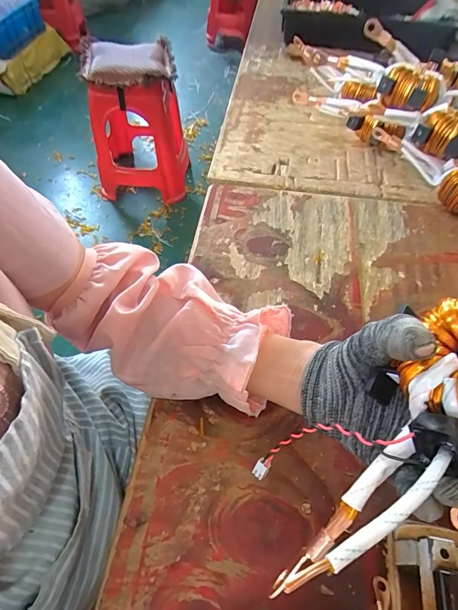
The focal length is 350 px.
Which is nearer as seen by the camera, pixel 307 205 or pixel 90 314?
pixel 90 314

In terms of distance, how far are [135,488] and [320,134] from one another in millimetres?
598

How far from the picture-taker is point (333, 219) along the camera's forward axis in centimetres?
47.7

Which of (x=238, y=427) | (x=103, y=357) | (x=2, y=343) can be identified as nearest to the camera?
(x=2, y=343)

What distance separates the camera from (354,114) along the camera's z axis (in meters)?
0.529

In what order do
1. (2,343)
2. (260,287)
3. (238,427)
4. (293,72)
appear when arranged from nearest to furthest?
(2,343)
(238,427)
(260,287)
(293,72)

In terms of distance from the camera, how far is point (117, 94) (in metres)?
1.403

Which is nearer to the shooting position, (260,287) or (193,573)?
(193,573)

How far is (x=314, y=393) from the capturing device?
24.3cm

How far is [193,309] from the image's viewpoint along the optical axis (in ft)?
0.914

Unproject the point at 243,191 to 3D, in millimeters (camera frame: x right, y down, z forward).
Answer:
(20, -155, 505)

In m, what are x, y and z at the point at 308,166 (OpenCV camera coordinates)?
(0.120, -0.207, 0.549)

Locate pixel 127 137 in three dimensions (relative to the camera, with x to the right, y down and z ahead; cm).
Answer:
(-50.7, -83.0, 184.4)

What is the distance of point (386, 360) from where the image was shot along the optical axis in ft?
0.676

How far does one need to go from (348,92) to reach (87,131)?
79.64 inches

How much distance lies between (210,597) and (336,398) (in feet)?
0.528

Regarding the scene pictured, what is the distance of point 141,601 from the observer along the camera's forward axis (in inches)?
8.90

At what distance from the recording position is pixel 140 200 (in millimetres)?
1745

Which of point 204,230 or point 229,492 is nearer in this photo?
point 229,492

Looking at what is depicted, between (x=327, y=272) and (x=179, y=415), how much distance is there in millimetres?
235

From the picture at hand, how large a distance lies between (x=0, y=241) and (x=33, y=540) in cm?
24.6

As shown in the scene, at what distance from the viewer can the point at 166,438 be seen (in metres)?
0.293

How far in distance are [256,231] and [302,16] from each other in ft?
2.032
